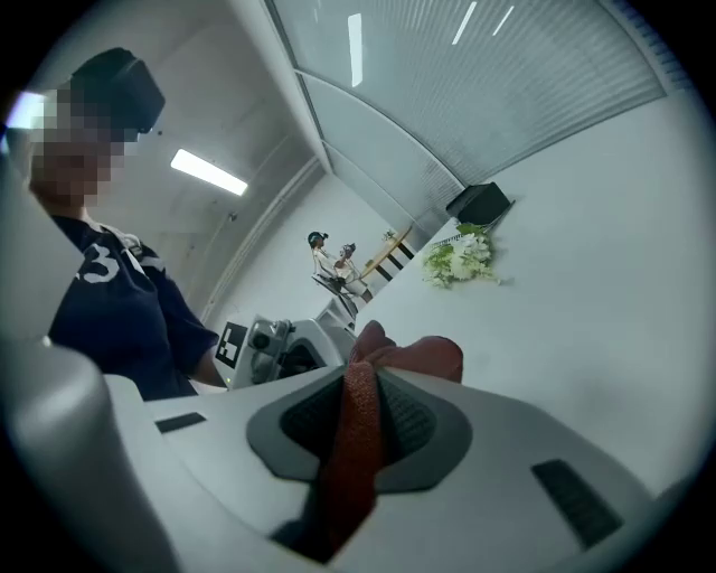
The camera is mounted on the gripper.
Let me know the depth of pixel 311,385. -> Somewhere near 7.5 centimeters.
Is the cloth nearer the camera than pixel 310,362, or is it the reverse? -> The cloth is in front.
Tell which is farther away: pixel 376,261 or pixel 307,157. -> Pixel 307,157 lies farther out.
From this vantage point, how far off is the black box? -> Looks like 37.0 centimeters.
